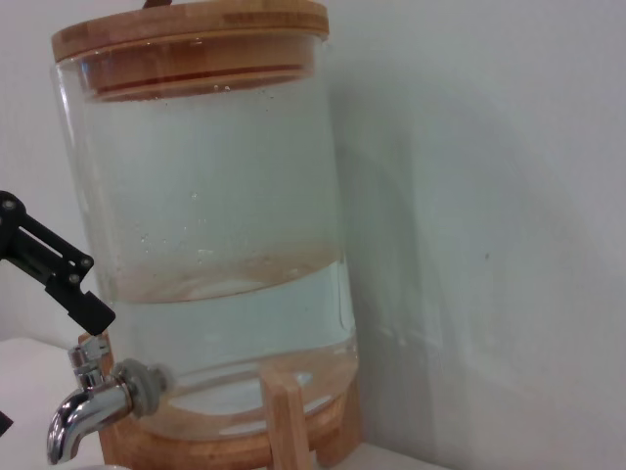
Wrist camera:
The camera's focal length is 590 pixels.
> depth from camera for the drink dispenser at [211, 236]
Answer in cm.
It's roughly 30.5 cm from the lens.
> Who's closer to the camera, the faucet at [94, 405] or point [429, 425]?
The faucet at [94, 405] is closest.
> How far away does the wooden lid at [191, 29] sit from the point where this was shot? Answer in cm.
Looks like 27.3 cm.
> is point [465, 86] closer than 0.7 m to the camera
Yes
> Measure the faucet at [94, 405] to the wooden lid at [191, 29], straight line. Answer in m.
0.195 m
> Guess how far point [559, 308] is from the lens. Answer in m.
It's about 0.369 m away.
